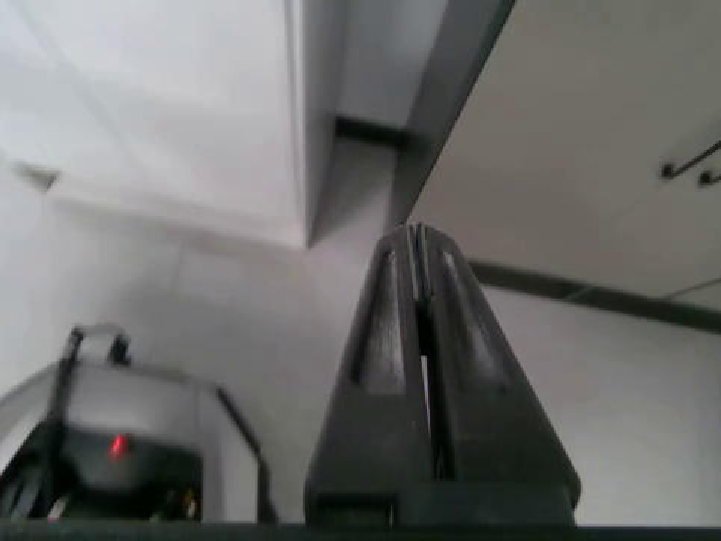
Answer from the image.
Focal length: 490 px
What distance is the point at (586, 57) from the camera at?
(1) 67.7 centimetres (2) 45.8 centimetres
(2) 45.8 centimetres
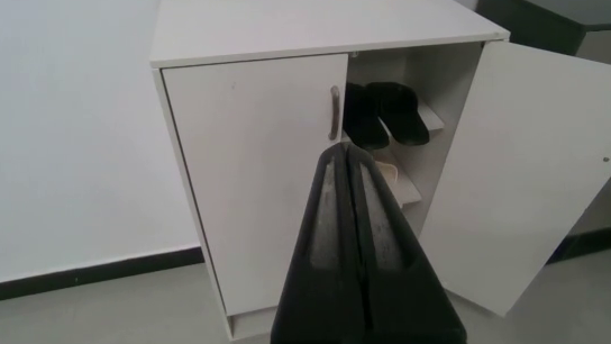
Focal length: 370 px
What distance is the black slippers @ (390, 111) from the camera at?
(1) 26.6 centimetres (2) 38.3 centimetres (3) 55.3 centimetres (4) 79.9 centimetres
(4) 79.9 centimetres
